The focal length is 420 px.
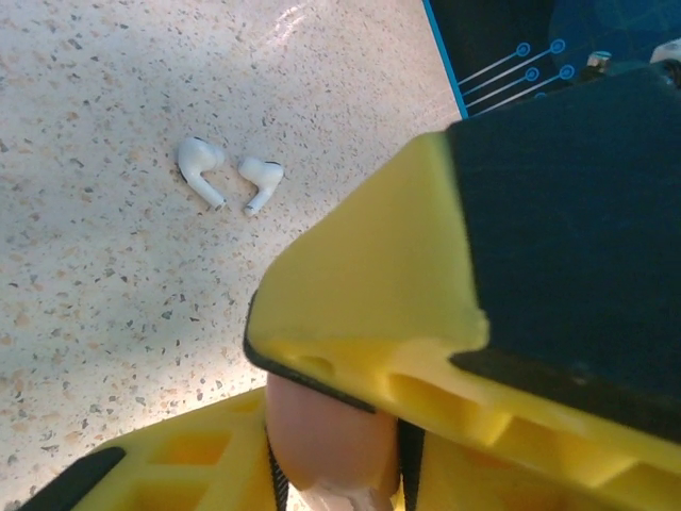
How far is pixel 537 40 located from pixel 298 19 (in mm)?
407

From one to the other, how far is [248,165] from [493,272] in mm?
184

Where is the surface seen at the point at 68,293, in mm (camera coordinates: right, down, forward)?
(-91, 13, 137)

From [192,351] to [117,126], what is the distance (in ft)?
0.317

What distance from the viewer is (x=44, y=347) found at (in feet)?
0.421

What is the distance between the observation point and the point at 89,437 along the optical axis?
0.429 ft

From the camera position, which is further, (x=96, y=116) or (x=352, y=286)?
(x=96, y=116)

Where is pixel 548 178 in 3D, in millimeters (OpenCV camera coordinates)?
(25, -9, 49)

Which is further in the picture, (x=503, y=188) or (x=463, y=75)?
(x=463, y=75)

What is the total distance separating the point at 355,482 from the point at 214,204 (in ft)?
0.500

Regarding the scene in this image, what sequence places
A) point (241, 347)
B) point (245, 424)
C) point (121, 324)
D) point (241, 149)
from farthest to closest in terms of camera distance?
point (241, 149), point (241, 347), point (121, 324), point (245, 424)

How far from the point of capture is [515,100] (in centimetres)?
57.9

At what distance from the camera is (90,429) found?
0.432 ft

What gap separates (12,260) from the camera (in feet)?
0.419

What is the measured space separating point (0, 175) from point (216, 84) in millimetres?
116

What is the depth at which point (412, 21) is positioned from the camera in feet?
1.660

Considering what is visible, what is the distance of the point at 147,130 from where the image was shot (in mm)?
178

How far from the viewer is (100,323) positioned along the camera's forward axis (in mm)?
143

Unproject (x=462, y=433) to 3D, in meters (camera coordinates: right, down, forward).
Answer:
(0.015, 0.022, 0.050)

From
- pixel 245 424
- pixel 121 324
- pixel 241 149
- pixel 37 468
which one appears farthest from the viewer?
pixel 241 149

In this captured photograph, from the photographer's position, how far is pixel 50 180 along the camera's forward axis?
14.3 cm

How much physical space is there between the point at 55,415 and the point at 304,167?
0.180 metres

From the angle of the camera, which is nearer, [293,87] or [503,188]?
[503,188]
